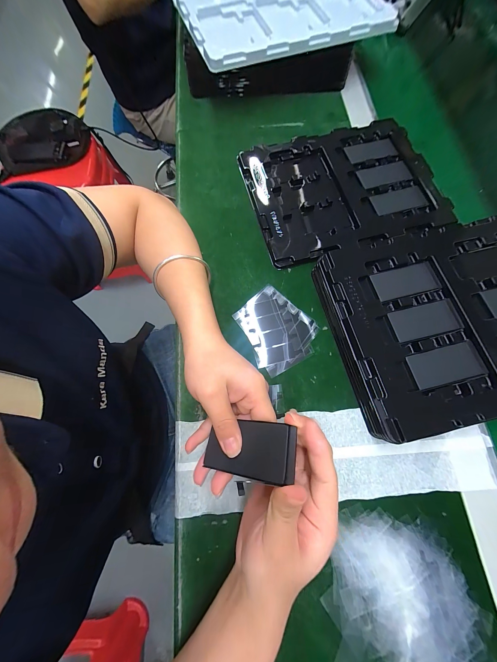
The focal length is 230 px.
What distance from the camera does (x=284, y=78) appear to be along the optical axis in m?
0.436

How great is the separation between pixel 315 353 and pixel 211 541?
228 millimetres

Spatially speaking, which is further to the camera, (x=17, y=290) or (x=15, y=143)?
(x=15, y=143)

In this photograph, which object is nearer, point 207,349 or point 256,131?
point 207,349

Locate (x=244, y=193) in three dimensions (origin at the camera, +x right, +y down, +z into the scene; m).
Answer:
(-0.006, -0.212, 0.348)

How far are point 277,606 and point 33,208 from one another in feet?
1.145

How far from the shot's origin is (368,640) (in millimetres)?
205

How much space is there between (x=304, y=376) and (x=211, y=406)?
0.458ft

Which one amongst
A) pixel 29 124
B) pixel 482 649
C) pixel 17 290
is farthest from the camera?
pixel 29 124

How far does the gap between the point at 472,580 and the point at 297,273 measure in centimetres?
36.1

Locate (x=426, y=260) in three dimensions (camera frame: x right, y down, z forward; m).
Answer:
(0.217, -0.086, 0.275)

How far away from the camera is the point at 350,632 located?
0.679ft

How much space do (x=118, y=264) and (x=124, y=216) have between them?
6.4cm

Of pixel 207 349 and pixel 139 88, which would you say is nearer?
pixel 207 349

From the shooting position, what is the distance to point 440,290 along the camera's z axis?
0.878 feet

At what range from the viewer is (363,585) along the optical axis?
215 mm

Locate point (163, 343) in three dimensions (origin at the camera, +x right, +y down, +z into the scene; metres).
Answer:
(-0.193, 0.028, 0.508)

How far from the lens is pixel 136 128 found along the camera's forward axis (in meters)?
0.851

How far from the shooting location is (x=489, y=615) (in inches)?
8.22

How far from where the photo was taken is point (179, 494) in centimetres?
23.9

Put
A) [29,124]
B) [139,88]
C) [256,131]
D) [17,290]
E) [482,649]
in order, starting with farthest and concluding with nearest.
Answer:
[139,88], [29,124], [256,131], [482,649], [17,290]

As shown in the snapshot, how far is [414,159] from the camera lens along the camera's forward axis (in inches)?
13.78

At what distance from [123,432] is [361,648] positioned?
0.309m
